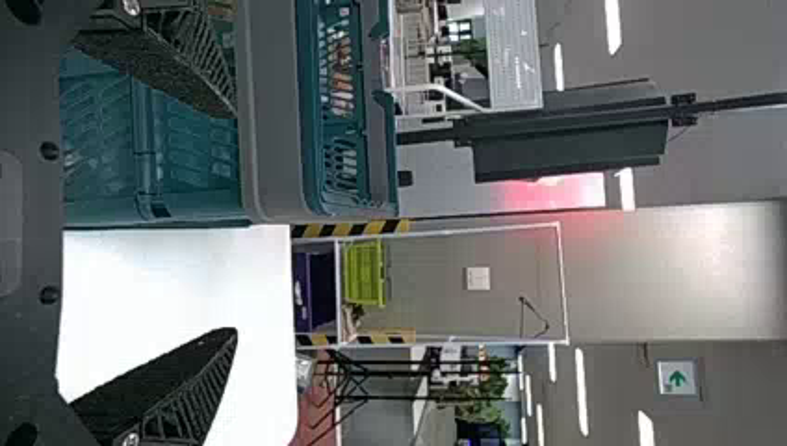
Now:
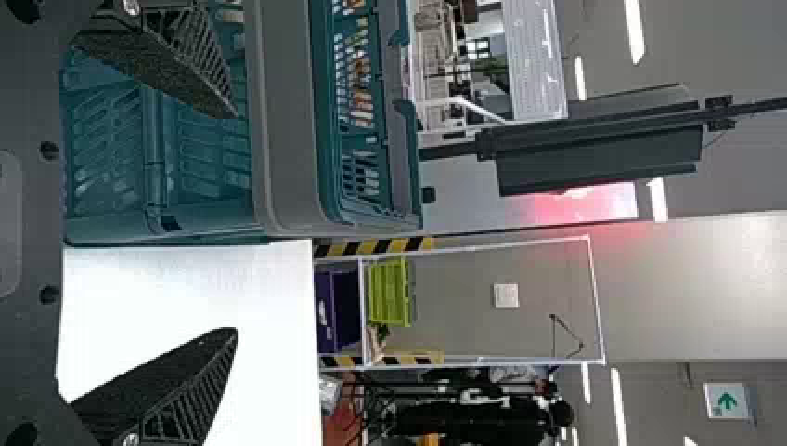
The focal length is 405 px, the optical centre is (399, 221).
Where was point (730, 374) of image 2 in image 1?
[681, 353]
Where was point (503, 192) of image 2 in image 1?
[479, 178]
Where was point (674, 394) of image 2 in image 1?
[631, 373]
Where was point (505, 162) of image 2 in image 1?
[481, 149]
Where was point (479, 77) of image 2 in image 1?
[460, 59]
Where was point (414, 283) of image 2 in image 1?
[390, 265]
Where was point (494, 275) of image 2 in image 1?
[467, 259]
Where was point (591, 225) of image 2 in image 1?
[561, 212]
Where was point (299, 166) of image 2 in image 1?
[285, 161]
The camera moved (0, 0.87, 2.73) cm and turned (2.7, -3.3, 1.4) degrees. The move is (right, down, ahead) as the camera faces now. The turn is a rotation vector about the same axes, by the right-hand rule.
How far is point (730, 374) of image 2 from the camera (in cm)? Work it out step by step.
Same point in image 1: (681, 353)
Lens distortion: small
With the camera's turn undone = (681, 353) rotated by (-2.7, 3.3, -1.4) degrees = (726, 373)
Shift in x = 726 - 730 = -4 px, too small to triangulate
Depth ~ 269.5 cm
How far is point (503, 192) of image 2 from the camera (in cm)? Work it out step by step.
Same point in image 1: (479, 178)
Lens distortion: small
With the camera's turn undone = (479, 178) rotated by (-2.7, 3.3, -1.4) degrees = (502, 195)
Shift in y = 195 - 192 = 3 px, too small to triangulate
Depth ~ 161.1 cm
